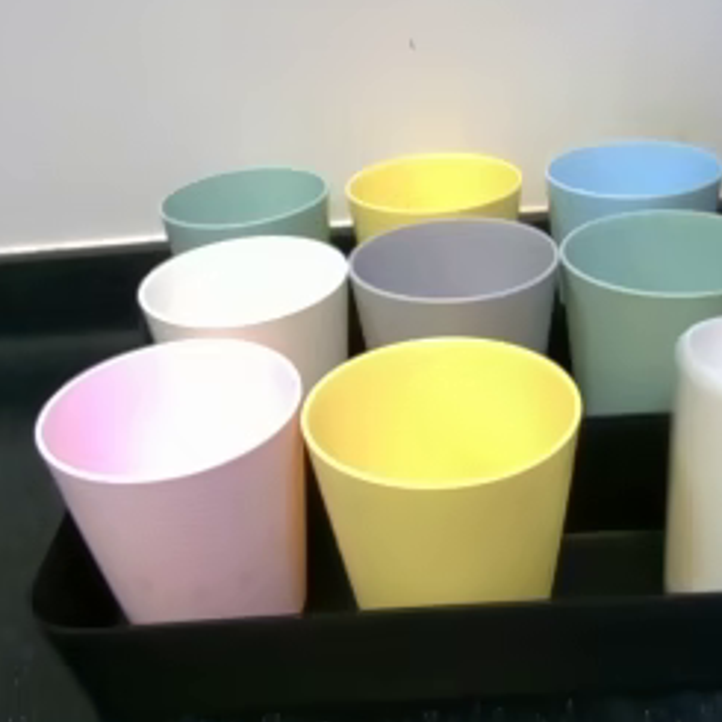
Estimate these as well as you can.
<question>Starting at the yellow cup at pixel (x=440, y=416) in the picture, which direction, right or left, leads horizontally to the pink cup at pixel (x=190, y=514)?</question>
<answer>left</answer>
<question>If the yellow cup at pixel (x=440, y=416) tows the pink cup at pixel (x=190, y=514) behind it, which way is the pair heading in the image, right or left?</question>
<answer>right</answer>
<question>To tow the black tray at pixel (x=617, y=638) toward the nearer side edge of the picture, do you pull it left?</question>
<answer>no</answer>
